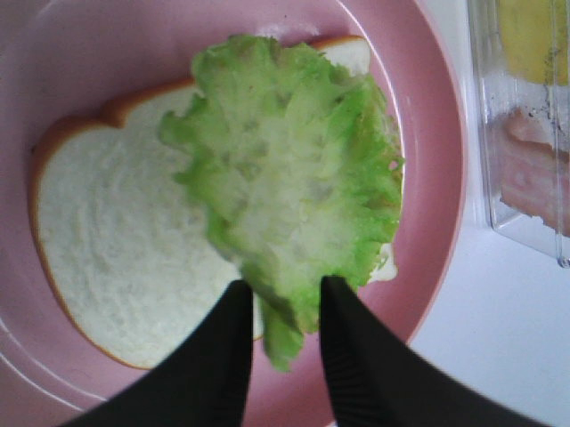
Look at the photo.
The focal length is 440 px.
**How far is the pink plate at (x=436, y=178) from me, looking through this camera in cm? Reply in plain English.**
Estimated at 20.4 centimetres.

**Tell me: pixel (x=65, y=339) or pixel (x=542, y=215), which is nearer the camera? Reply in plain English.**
I'd say pixel (x=65, y=339).

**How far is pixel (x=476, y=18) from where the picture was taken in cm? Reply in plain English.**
Somewhere near 22.8 centimetres.

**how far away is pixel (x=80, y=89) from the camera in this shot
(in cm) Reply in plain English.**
Estimated at 14.3 centimetres.

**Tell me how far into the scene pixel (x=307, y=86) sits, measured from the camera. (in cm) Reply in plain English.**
It's about 15.5 centimetres away.

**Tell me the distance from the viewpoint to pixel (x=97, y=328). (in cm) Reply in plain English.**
I'd estimate 14.5 centimetres.

